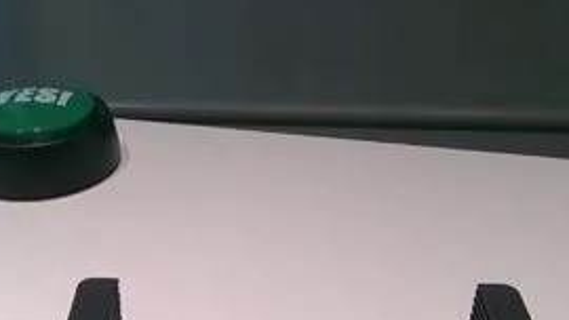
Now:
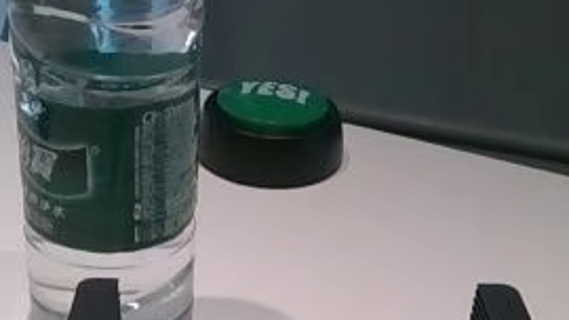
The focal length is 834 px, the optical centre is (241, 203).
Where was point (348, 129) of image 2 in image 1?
[123, 125]
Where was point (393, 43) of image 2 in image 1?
[205, 34]
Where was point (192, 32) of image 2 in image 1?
out of view
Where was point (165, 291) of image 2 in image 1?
out of view
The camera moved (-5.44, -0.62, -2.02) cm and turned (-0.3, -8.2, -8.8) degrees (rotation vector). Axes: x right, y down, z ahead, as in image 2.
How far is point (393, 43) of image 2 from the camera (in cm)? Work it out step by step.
In image 1: (205, 34)
Lens distortion: small
Without the rotation = (205, 34) rotated by (0.3, 8.2, 8.8) degrees = (351, 34)
Shift in x = 351 − 393 = -42 px
Pixels from centre = 351 − 241 = 110 px
Depth = (focal length × move right − pixels from centre × move ahead) ÷ shift = (834 × (-5.44) − 110 × (-2.02)) ÷ (-42) = (-4536.96 − (-222.2)) ÷ (-42) = -4314.76 ÷ (-42) = 102.7 cm
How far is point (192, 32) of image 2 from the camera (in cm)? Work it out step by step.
In image 1: out of view, so can't triangulate
Depth by eye ≈ 25.9 cm
